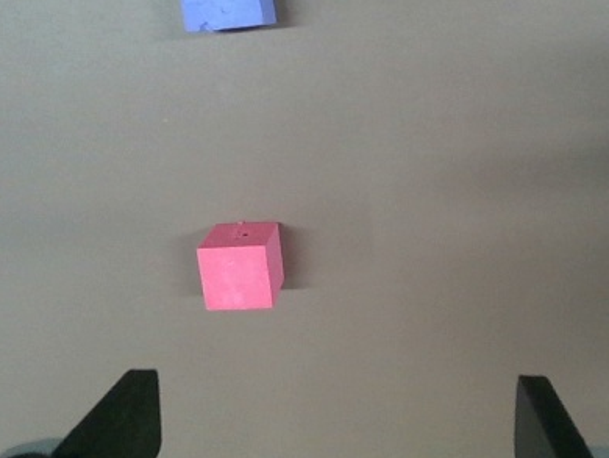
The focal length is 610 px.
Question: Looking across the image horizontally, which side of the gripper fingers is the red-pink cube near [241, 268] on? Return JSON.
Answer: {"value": "left"}

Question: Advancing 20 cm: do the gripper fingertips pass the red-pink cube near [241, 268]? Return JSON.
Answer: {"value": false}

